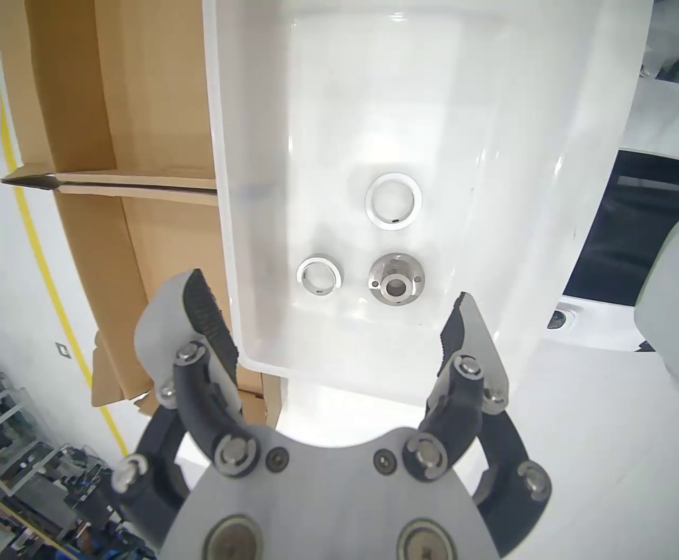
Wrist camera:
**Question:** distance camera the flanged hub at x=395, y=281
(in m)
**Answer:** Roughly 0.244 m from the viewpoint.

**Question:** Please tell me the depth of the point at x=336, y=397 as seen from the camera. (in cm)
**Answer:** The camera is 33.9 cm from the point at x=336, y=397.

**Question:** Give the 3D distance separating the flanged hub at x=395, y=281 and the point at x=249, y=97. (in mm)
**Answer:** ~189 mm

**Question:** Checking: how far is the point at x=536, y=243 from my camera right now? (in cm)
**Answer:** I'd estimate 22.1 cm.

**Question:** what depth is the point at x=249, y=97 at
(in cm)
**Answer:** Around 16.8 cm.

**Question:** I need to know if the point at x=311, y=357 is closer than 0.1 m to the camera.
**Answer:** no

